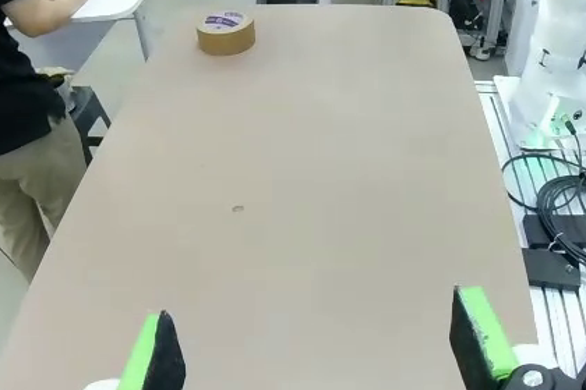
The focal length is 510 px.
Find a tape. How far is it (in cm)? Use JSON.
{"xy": [225, 32], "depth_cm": 89.5}
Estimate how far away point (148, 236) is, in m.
0.62
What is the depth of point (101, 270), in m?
0.59
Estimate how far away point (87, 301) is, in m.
0.56
